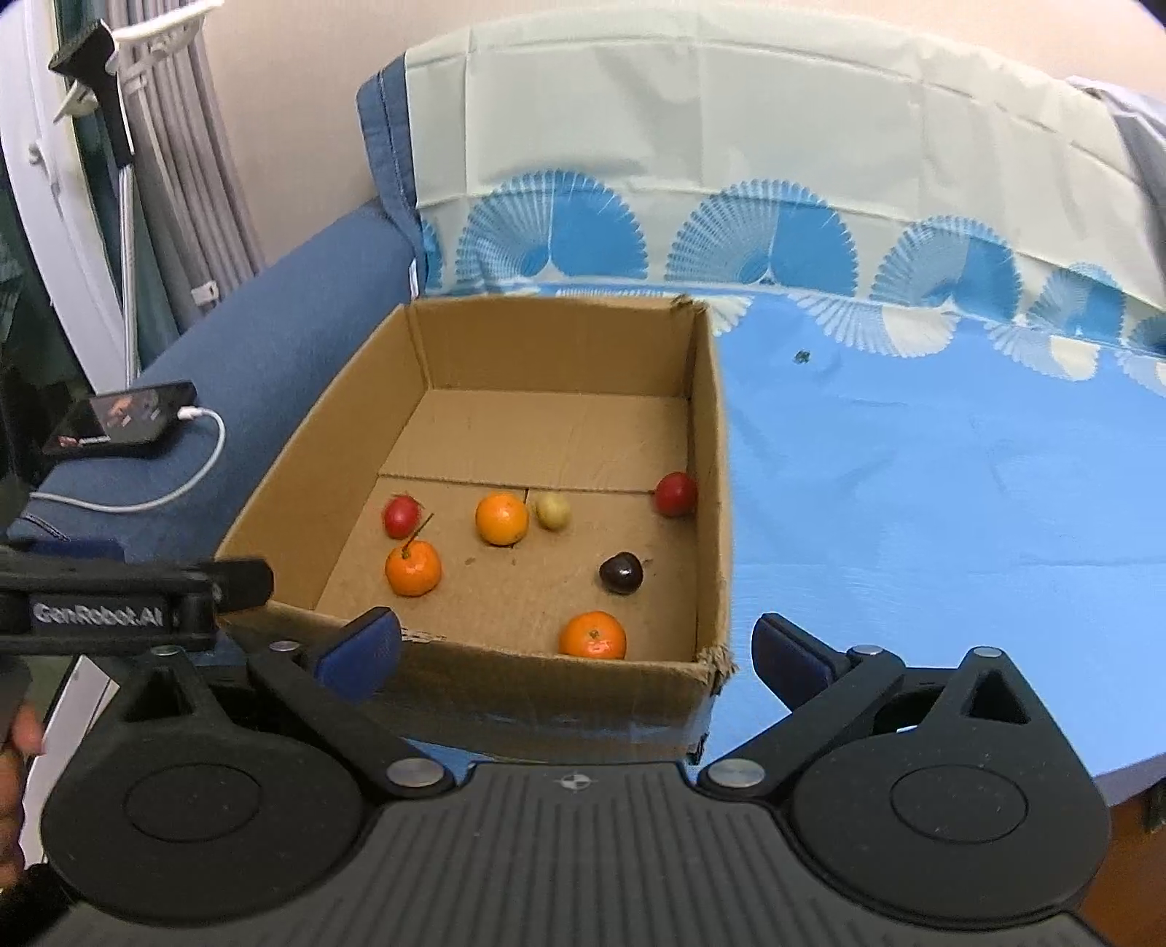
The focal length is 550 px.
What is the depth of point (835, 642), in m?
0.343
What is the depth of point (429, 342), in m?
0.518
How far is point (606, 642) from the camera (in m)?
0.302
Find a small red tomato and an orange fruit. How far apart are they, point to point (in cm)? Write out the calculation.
Small red tomato: at (674, 497), depth ≈ 39.8 cm
Orange fruit: at (592, 632), depth ≈ 30.5 cm
Offset in the image plane ≈ 9.8 cm
Depth offset = 39.8 - 30.5 = 9.3 cm
Total distance = √(offset in the image plane² + depth offset²) = √(9.8² + 9.3²) = 13.5 cm
